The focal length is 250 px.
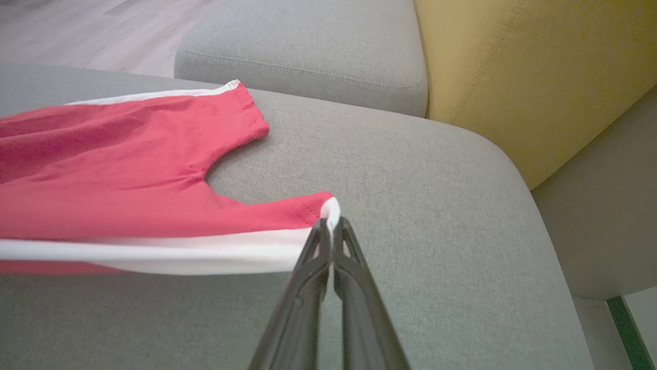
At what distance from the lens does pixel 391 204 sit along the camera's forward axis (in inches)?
10.76

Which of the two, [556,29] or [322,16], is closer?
[556,29]

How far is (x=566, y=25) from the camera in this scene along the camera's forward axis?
33.6 cm

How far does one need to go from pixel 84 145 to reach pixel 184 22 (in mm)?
1481

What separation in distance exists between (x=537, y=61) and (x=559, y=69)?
0.129ft

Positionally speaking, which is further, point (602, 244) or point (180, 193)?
point (602, 244)

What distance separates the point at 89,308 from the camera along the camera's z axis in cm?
18.4

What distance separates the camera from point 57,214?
18.5cm

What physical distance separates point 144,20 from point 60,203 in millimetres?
1639

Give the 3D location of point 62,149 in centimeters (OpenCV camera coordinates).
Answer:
(-26.3, -5.6, 24.0)

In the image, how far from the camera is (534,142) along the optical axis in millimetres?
493

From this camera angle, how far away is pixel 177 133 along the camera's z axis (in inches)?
10.92

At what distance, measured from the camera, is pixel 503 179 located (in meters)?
0.343

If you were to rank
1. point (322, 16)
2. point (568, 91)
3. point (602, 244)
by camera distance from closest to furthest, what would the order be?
point (568, 91), point (602, 244), point (322, 16)

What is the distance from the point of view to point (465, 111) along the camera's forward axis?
1.580 ft

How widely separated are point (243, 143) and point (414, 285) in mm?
231

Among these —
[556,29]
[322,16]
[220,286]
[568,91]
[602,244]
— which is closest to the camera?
[220,286]

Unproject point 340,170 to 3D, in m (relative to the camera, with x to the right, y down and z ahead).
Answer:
(0.013, -0.040, 0.291)

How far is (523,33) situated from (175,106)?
49.6 centimetres

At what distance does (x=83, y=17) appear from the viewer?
125.1 cm

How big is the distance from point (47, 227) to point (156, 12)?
1.752 meters

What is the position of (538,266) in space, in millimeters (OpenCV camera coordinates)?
(225, 65, 265)

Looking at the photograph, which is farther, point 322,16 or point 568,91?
point 322,16
